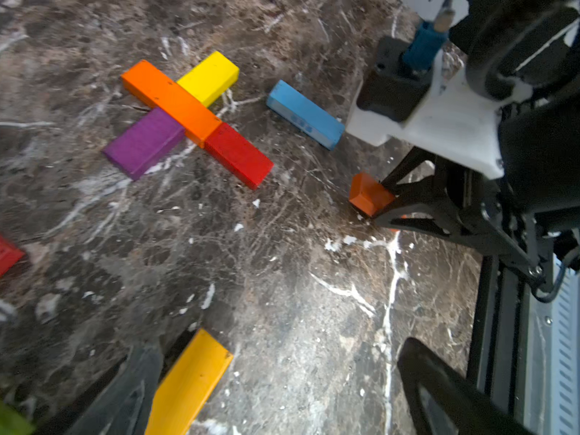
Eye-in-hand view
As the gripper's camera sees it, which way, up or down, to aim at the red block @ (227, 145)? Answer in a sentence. The answer is up.
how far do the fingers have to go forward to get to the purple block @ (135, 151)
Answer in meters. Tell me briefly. Roughly 0.133 meters ahead of the tips.
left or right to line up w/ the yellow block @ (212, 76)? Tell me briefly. Confirmed: left.
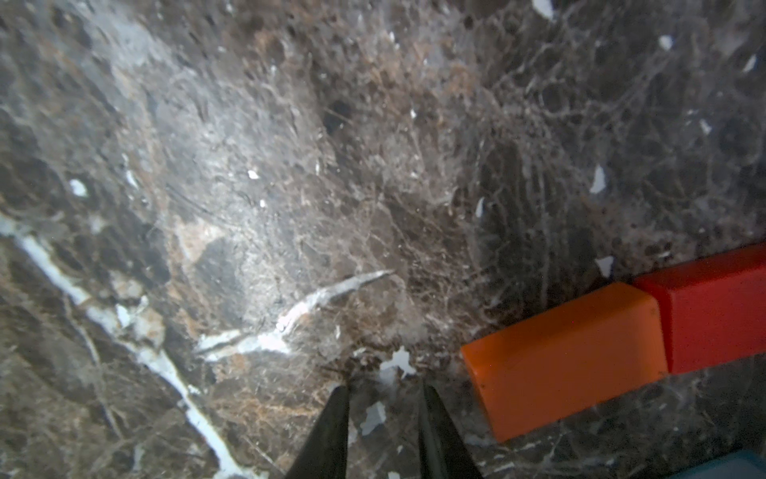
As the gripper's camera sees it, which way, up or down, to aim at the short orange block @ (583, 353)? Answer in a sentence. The answer is up.
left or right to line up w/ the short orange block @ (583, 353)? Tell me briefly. Confirmed: right.
